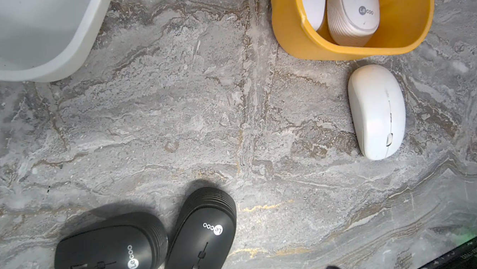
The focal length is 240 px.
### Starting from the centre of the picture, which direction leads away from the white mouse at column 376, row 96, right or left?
Left.

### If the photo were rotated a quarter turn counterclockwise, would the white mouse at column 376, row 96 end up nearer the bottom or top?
Top.

